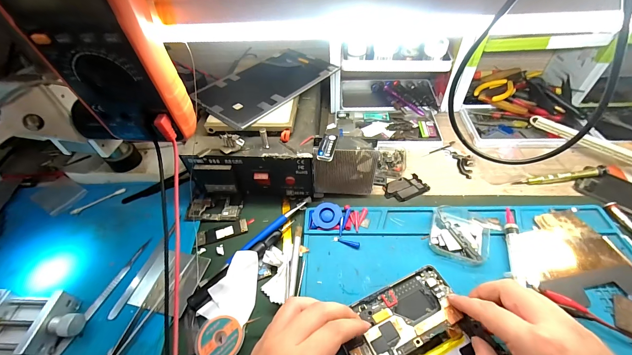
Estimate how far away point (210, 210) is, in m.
0.38
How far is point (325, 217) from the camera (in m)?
0.35
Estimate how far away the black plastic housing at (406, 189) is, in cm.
39.1
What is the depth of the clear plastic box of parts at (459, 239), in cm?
32.6
